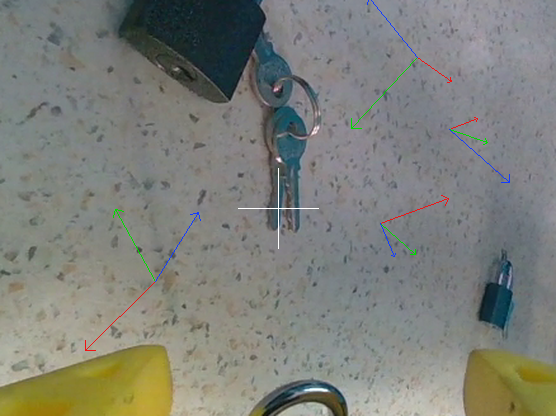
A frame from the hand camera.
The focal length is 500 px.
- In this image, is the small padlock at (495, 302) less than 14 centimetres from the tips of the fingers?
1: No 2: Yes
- 1
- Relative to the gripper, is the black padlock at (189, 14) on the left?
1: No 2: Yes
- 2
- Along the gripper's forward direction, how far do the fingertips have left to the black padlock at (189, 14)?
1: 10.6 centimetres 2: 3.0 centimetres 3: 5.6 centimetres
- 3
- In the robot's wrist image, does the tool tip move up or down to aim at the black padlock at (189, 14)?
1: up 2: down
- 1
